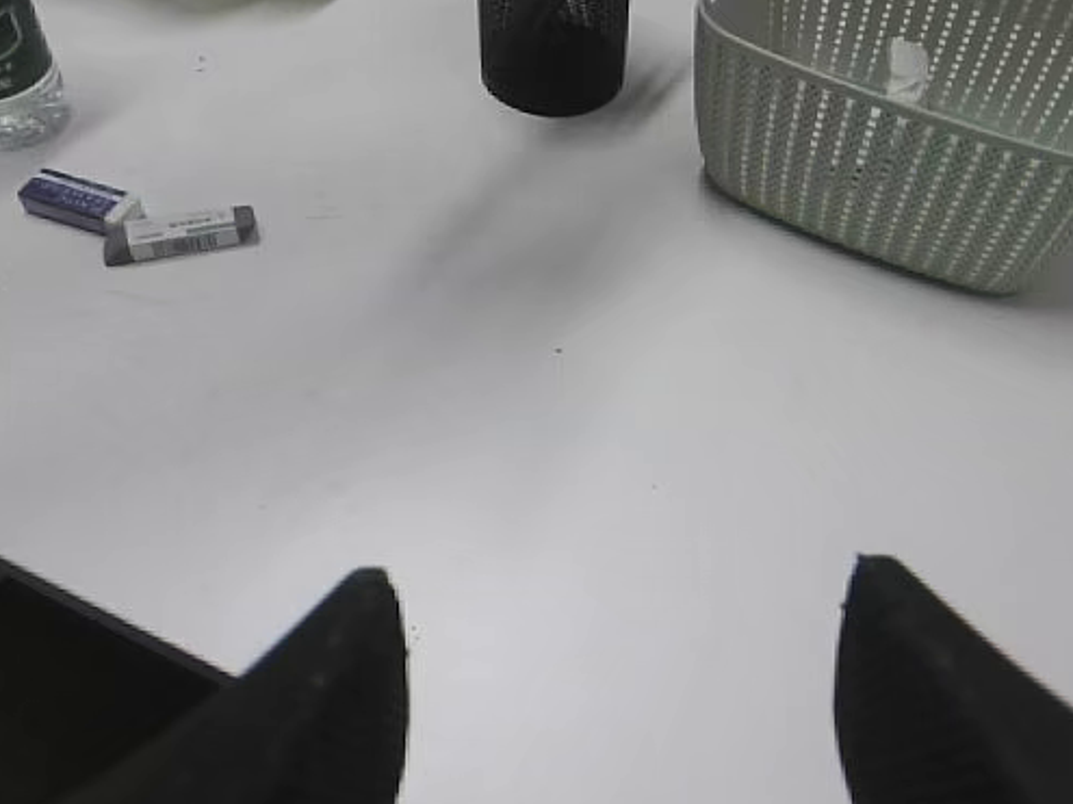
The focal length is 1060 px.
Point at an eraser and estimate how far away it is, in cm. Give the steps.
Location: (63, 198)
Endpoints: (24, 186), (132, 218)
Span in the image = sqrt((132 - 24)^2 + (218 - 186)^2) = 113 px
Physical span ≈ 4.9 cm
Distance from the camera = focal length * physical span / span in the image = 1060 * 4.9 / 113 = 46.0 cm
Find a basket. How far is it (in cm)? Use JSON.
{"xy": [970, 180], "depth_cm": 43.3}
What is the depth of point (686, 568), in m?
0.382
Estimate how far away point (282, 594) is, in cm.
36.4
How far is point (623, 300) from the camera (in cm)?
46.6
